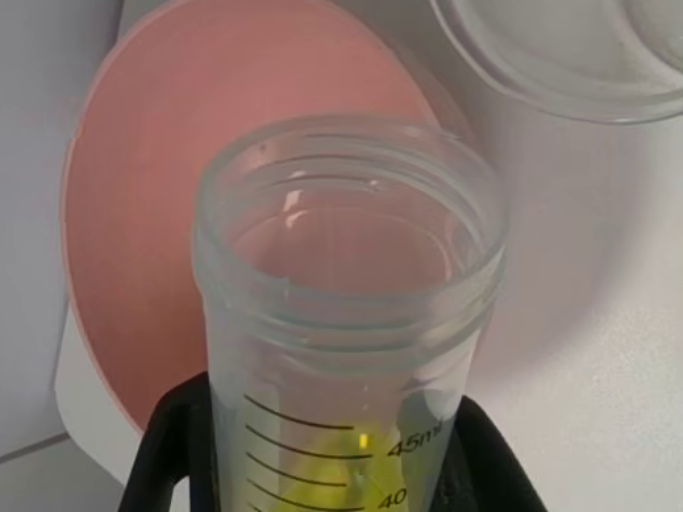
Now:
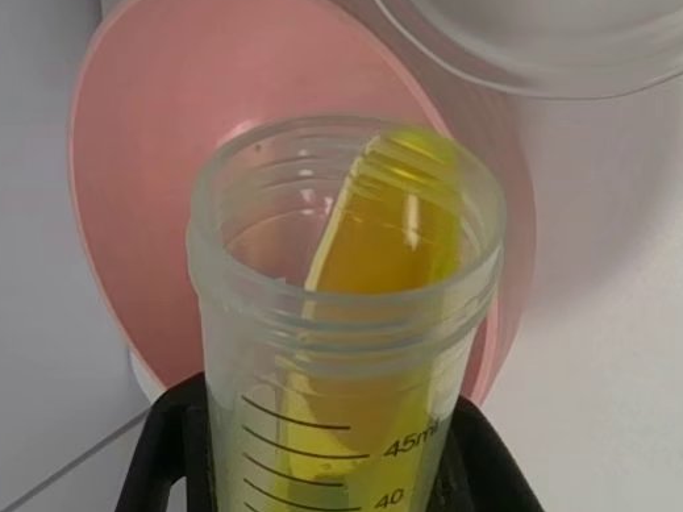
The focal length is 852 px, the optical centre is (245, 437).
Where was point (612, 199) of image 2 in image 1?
[559, 292]
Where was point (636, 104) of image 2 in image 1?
[594, 211]
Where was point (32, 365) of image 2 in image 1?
out of view
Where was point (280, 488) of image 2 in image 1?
moved
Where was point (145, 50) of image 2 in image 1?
[175, 63]
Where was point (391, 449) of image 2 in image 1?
moved
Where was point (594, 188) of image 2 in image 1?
[544, 280]
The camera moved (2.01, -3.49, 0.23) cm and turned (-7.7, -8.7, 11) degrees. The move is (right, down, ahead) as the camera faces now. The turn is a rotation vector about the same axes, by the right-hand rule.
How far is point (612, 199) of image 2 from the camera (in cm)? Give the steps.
In image 1: (559, 292)
Lens distortion: small
With the camera's turn undone = (559, 292) rotated by (7.7, 8.7, -11) degrees = (681, 78)
Disparity in y = 78 − 199 = -121 px
Pixels from centre = 78 − 437 = -359 px
Depth = (focal length × move down − pixels from centre × move ahead) / disparity = (852 × (-3.49) − (-359) × 0.23) / (-121) = (-2973.48 − (-82.57)) / (-121) = -2890.91 / (-121) = 23.9 cm
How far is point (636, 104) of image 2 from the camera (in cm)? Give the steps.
In image 1: (594, 211)
Lens distortion: small
With the camera's turn undone = (594, 211) rotated by (7.7, 8.7, -11) degrees = (710, -26)
Disparity in y = -26 − 104 = -130 px
Pixels from centre = -26 − 437 = -463 px
Depth = (focal length × move down − pixels from centre × move ahead) / disparity = (852 × (-3.49) − (-463) × 0.23) / (-130) = (-2973.48 − (-106.49)) / (-130) = -2866.99 / (-130) = 22.1 cm
